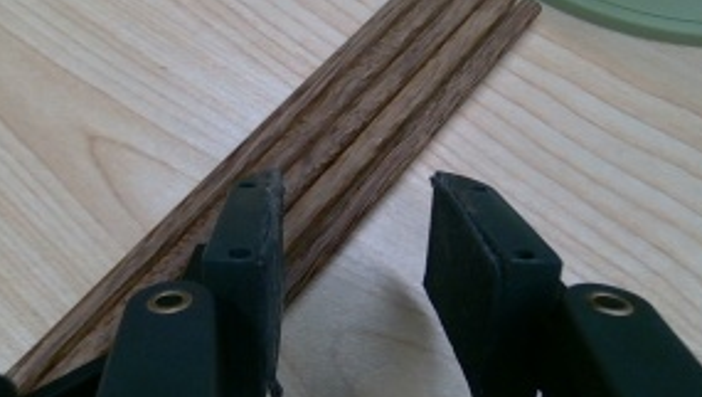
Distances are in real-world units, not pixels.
spatial distance the spot at pixel [506, 289] to the spot at pixel [641, 183]: 4 inches
est. distance the spot at pixel [688, 178] to the spot at pixel [57, 139]: 6 inches
dist the spot at pixel [663, 223] to the spot at pixel [11, 343]: 6 inches
distance from camera to the spot at pixel [11, 343]: 4 inches
the spot at pixel [506, 289] camera distance: 3 inches
depth to the spot at pixel [210, 70]: 6 inches
the spot at pixel [57, 139] z distance from camera: 5 inches
